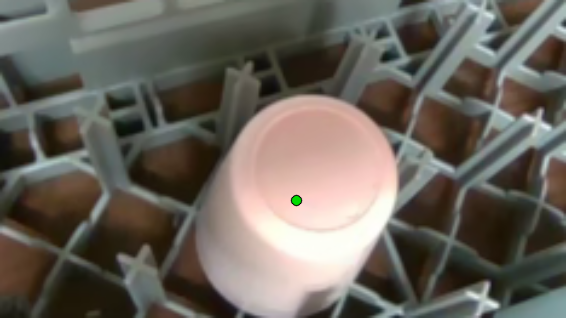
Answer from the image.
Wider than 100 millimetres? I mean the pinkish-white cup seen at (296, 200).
no

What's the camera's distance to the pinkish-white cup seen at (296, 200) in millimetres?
213 millimetres

